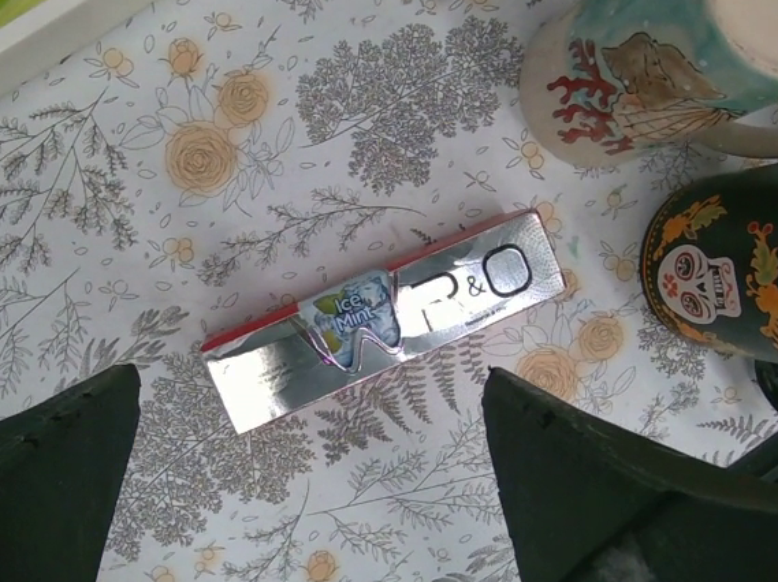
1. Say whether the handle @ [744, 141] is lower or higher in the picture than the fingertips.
higher
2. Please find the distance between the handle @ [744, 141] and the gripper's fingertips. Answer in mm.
295
